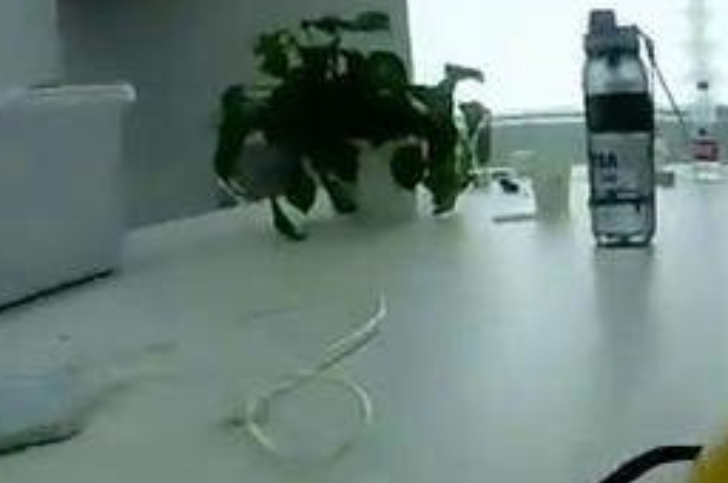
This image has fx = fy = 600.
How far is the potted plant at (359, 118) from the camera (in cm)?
86.6
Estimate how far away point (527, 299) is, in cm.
45.4
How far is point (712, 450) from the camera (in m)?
0.121
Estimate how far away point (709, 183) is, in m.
1.098
